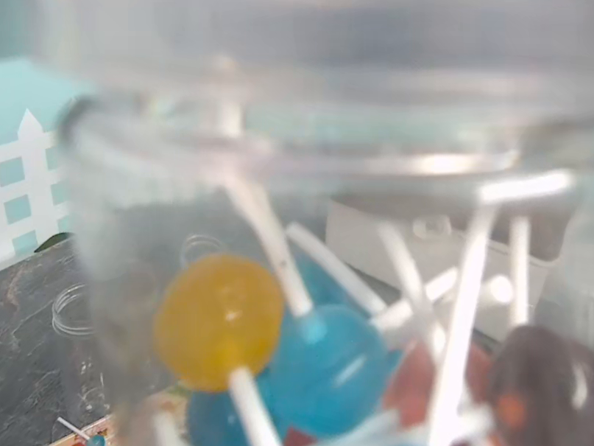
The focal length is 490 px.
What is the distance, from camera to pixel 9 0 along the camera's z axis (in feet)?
1.987

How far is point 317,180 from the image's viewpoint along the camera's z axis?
0.061 metres

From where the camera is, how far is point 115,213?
0.097 meters

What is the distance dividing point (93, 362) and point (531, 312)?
0.554 m

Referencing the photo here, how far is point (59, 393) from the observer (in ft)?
1.706

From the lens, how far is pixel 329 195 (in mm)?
61

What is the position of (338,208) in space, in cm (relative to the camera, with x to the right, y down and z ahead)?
(0.6, -0.2, 6.1)

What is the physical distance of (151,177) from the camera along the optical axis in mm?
67

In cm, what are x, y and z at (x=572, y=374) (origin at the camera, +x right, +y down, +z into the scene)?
(3.4, 1.7, 5.7)

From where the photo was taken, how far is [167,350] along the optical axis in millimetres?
58

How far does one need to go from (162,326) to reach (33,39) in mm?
692

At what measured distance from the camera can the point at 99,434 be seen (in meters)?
0.474

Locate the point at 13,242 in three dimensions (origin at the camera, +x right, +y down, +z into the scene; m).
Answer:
(-0.361, 0.022, 0.712)

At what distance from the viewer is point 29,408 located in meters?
0.504
